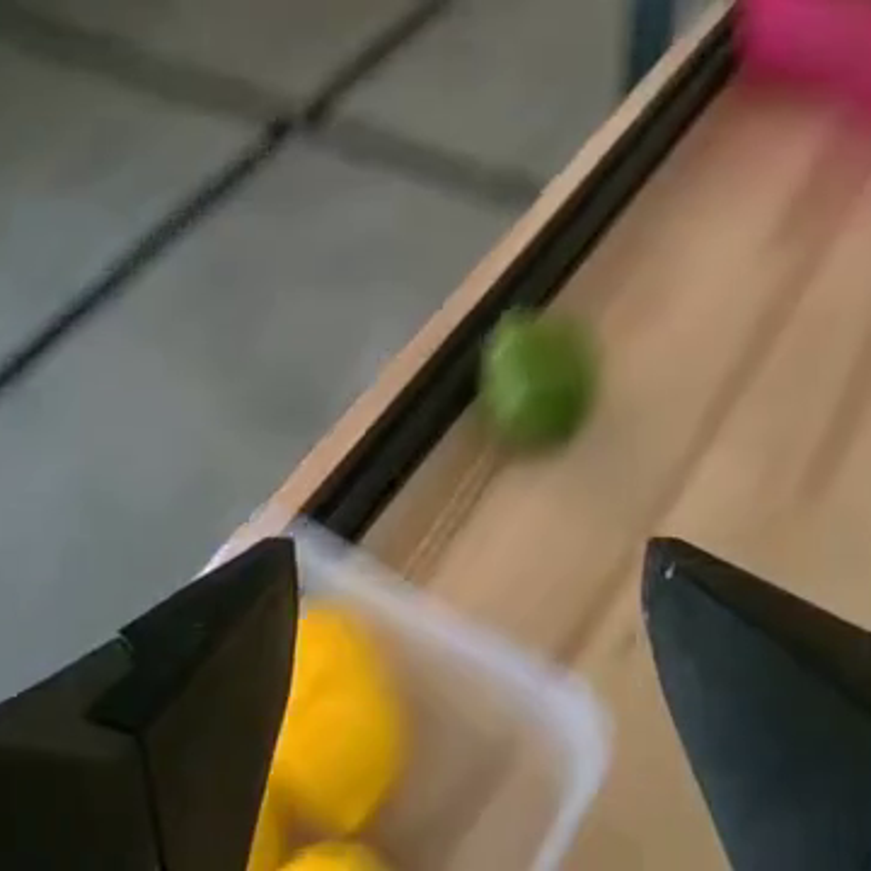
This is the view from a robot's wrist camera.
Turn this picture upside down. Is the green oval fruit at pixel <540, 361> then on the right or left of the yellow lemon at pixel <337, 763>?
=> left
For someone opposite the camera, to bring the green oval fruit at pixel <540, 361> closer to the yellow lemon, should I say move it to your left or right?
=> right
